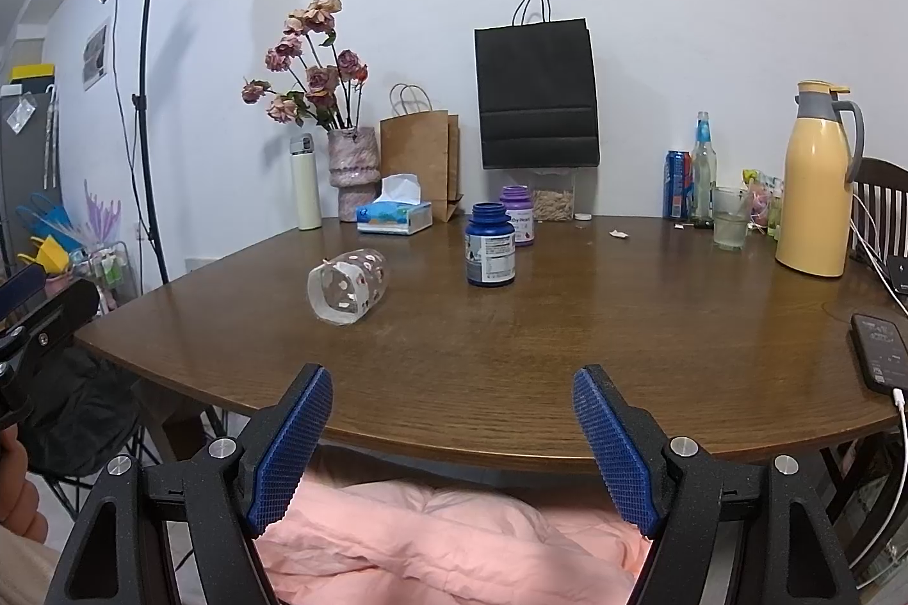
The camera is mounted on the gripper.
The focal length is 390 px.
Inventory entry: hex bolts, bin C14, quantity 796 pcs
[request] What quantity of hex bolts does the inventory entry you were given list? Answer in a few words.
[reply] 796 pcs
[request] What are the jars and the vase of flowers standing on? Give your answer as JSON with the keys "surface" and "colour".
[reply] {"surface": "table", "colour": "brown"}
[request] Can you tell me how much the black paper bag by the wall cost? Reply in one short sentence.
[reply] I can't tell what the bag cost from the photo.
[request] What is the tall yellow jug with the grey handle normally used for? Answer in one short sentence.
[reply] It is normally used to hold and pour drinks, often keeping them hot.
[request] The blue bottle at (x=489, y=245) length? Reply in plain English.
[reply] 10.5 cm or so.
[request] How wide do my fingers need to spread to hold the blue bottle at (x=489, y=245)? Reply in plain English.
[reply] About 6.2 cm.
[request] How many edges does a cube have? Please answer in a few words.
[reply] Twelve edges
